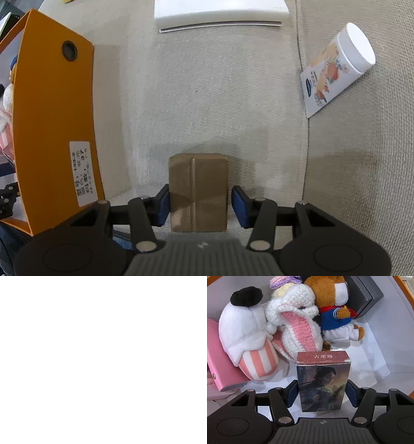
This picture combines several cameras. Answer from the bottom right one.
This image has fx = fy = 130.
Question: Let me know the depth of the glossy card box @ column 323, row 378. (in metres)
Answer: 0.118 metres, roughly.

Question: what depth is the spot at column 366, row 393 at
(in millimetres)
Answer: It's roughly 91 millimetres from the lens.

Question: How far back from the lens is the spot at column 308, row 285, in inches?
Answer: Depth: 5.6 inches.

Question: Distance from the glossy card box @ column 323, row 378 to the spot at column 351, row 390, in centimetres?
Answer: Around 2.9 centimetres.

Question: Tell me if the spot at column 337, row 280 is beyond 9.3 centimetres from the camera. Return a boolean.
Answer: True

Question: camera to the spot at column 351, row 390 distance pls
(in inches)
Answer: Estimated at 4.5 inches.

